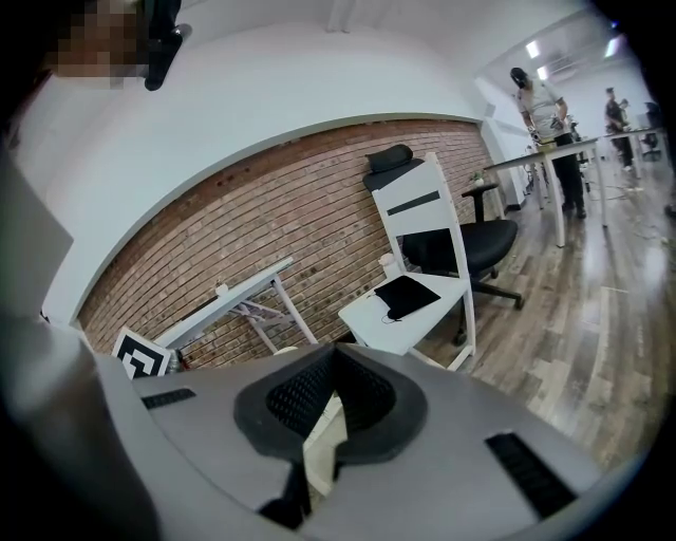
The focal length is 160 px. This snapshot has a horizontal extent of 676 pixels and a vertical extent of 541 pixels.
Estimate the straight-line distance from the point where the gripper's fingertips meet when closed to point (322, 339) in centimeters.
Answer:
103.6

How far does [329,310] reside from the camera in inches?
40.50

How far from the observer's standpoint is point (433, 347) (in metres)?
0.716

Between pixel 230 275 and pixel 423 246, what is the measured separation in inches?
41.67

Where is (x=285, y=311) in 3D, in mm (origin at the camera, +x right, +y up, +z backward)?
(-335, -276, -947)

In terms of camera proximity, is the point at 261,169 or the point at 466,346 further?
the point at 261,169

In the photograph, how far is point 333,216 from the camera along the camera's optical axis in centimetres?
98.4

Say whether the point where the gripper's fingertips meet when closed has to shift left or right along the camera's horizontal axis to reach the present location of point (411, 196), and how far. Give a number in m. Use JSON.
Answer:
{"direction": "right", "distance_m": 0.272}

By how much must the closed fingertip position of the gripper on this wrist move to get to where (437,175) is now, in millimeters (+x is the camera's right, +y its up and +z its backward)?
(307, 331, -295)

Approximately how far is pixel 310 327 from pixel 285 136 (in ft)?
3.942

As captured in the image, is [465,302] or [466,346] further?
[466,346]

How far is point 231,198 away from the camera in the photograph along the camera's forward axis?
31.87 inches

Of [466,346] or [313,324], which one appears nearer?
[466,346]

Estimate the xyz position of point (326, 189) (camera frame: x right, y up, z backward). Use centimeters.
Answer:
(-8.0, 49.5, -95.8)

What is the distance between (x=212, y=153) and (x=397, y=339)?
121.9cm

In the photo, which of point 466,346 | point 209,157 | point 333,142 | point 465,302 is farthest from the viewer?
point 333,142

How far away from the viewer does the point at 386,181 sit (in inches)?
35.66

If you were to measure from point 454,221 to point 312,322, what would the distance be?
942 mm

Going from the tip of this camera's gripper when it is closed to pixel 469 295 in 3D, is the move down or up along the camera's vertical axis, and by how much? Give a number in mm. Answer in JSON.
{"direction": "down", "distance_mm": 50}

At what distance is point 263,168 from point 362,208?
0.690m

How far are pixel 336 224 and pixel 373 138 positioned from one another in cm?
75.5

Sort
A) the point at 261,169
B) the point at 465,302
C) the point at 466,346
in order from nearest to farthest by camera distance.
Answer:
the point at 465,302 < the point at 466,346 < the point at 261,169

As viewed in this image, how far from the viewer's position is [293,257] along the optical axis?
3.087 ft

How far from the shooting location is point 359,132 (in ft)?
3.188

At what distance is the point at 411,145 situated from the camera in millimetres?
1098

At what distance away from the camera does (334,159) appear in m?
0.949

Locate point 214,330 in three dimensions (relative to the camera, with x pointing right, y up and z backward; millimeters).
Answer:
(-795, -404, -828)
